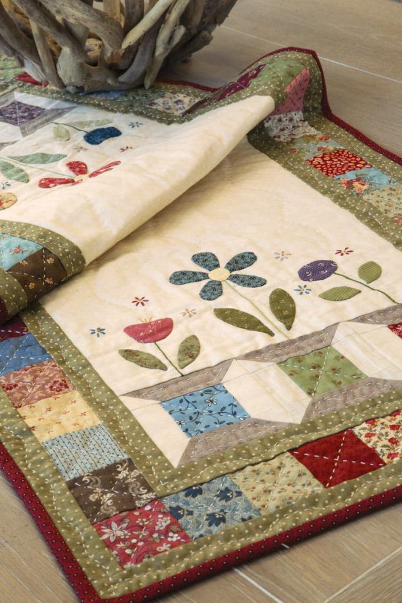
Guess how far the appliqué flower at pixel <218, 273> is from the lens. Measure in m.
0.952 meters
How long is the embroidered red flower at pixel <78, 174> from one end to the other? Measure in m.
0.083 meters
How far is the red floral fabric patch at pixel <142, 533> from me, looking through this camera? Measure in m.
0.730 meters
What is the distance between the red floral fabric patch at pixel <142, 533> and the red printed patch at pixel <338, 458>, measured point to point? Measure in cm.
15.0 centimeters
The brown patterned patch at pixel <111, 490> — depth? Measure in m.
0.759 meters
